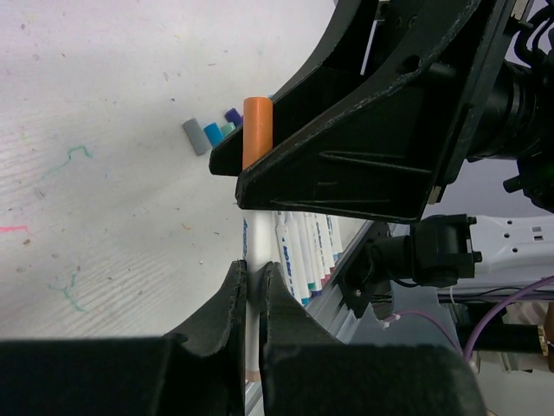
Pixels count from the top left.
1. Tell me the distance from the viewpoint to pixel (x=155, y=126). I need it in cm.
Roughly 26.9 cm.
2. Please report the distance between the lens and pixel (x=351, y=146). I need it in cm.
13.3 cm.
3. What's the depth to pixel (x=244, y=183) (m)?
The depth is 0.127 m.
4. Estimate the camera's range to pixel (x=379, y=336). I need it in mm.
Looks like 501 mm.
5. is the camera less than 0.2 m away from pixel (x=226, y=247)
no
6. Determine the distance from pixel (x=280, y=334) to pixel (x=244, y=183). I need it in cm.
Close to 6.7 cm.
